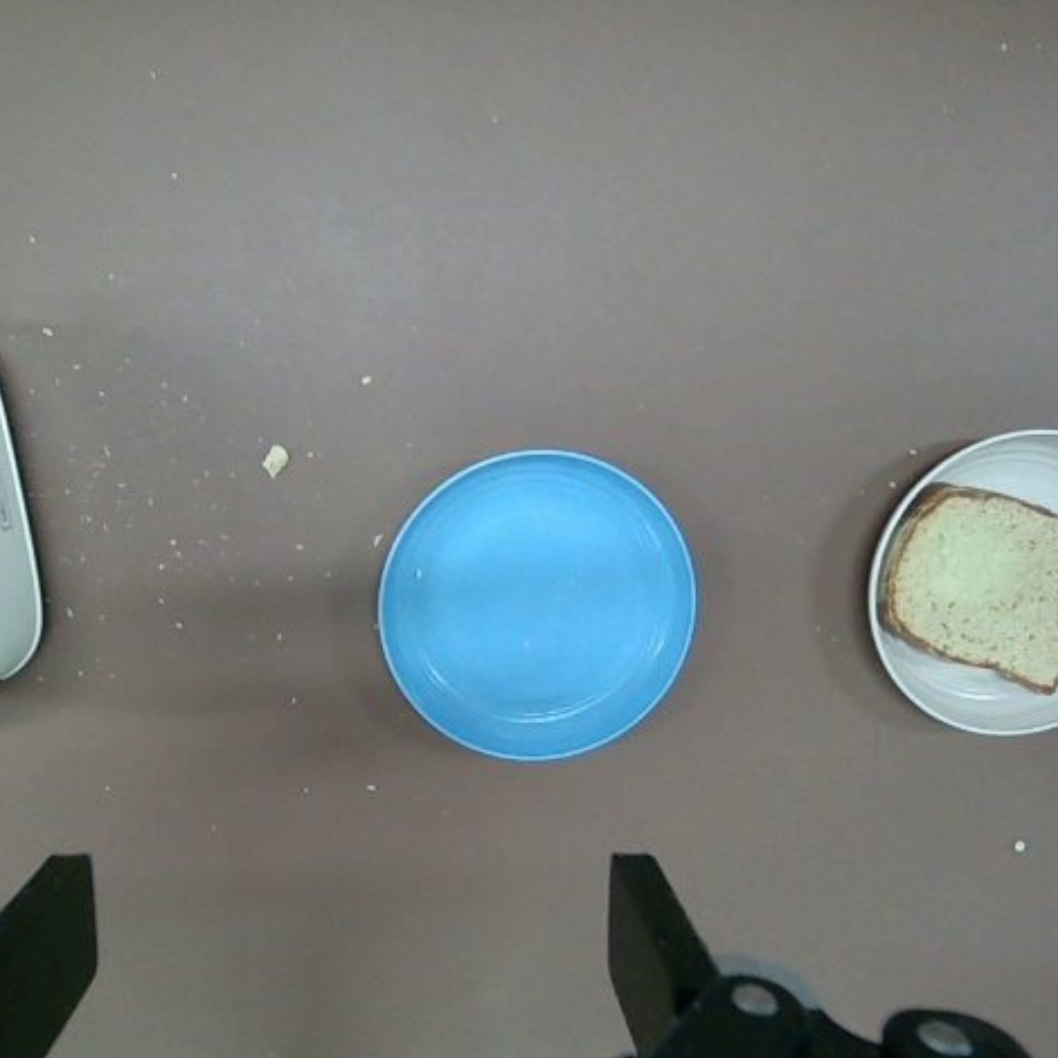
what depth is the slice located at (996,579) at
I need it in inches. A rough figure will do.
Approximately 22in
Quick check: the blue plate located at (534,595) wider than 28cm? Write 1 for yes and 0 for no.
0
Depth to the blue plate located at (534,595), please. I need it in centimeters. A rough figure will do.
Approximately 56cm
